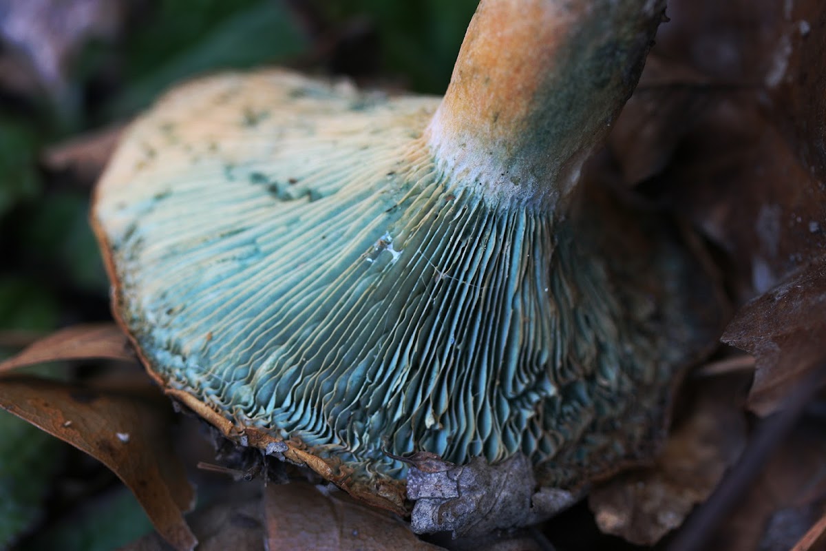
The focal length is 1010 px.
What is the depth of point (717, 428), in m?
0.134
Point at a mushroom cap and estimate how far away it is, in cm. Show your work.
Pixel: (377, 289)
Endpoints: (100, 186), (666, 401)
Span in pixels = √((666 − 100)² + (401 − 186)²) = 605 px
True span ≈ 7.2 cm
Distance from the camera = focal length × true span ÷ span in pixels = 1010 × 7.2 ÷ 605 = 12.0 cm
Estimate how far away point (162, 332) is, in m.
0.122
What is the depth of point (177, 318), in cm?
12.1
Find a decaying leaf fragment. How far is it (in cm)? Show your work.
Pixel: (677, 467)
Endpoints: (616, 534), (747, 379)
Span in pixels = √((747 − 616)² + (534 − 379)²) = 203 px
True span ≈ 2.6 cm
Distance from the camera = focal length × true span ÷ span in pixels = 1010 × 2.6 ÷ 203 = 12.9 cm
